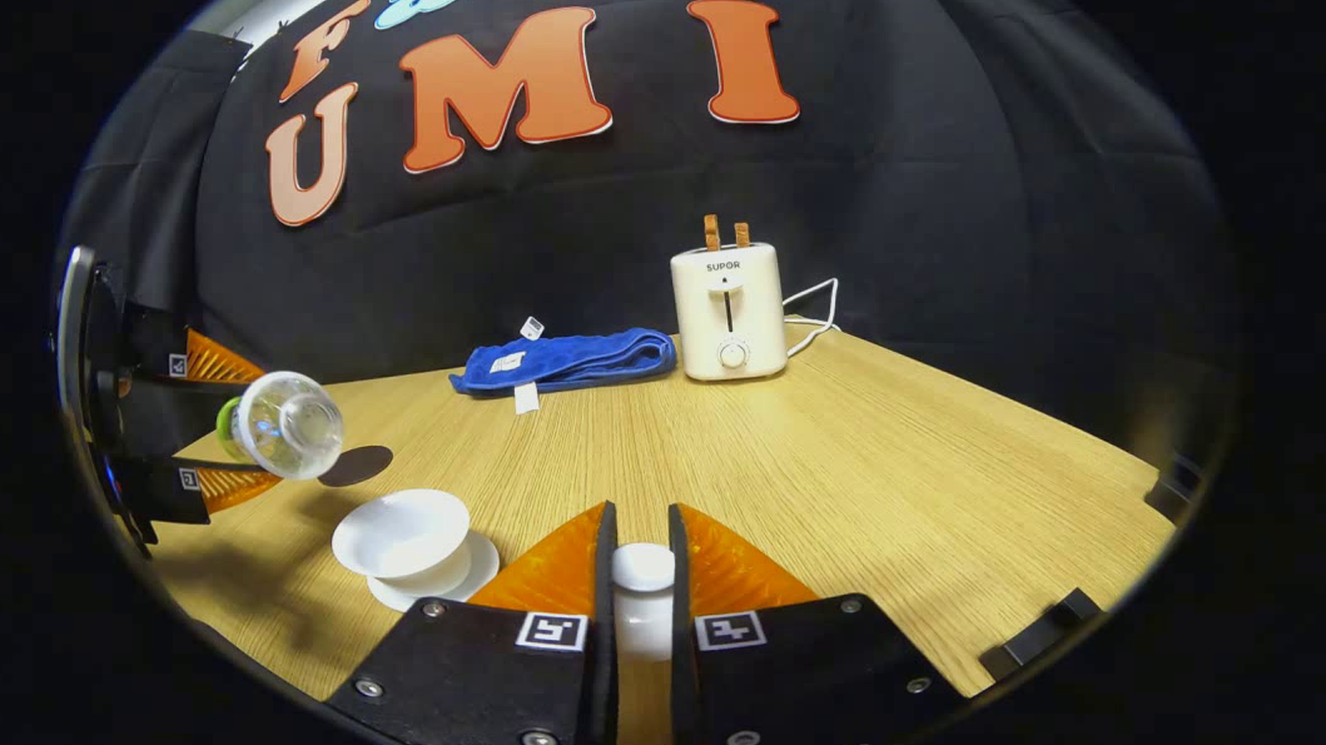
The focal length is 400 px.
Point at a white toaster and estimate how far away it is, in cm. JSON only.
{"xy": [725, 281], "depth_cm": 43.7}
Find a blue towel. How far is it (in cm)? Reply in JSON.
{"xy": [575, 362], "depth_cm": 54.8}
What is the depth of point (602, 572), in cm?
9.3
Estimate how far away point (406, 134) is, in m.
0.57
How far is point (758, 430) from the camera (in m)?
0.34
